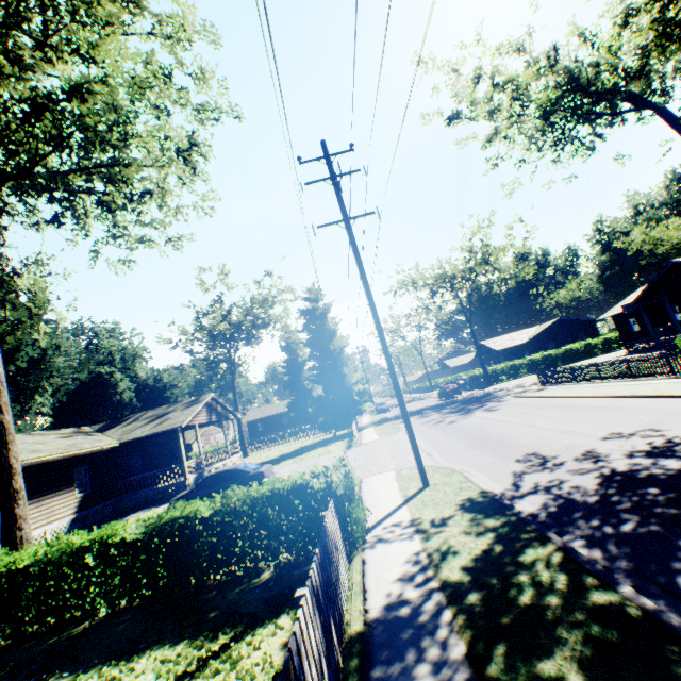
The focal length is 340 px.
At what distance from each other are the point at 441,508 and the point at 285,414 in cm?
6121

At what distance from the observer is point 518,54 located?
16.7 meters

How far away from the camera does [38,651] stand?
264 inches

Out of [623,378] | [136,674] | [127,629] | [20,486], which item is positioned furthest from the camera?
[623,378]

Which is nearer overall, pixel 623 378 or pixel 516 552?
pixel 516 552

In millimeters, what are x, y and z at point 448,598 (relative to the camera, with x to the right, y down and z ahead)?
(1502, 3588, 4734)

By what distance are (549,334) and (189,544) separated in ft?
189

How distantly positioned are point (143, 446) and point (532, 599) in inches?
1138

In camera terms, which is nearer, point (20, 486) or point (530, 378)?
point (20, 486)

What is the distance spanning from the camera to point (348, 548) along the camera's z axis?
23.1ft

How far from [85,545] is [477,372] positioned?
46.3 m

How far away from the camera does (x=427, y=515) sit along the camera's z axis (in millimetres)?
7820

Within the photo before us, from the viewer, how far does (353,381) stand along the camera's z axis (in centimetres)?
3538

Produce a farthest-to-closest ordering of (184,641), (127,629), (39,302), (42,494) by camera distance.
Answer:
(42,494), (39,302), (127,629), (184,641)

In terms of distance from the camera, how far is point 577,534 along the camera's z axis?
562 cm

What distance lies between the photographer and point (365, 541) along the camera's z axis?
7176 mm

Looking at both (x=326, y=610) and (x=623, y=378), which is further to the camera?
(x=623, y=378)

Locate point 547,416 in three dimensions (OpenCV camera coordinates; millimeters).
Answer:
(9445, 3472, 15539)

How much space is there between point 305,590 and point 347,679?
131cm

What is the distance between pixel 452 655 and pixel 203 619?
15.5 ft

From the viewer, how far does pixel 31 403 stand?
31.2 meters

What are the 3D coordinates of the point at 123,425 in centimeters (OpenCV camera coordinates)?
(-1658, 648, 2608)

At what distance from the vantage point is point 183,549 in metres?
7.29
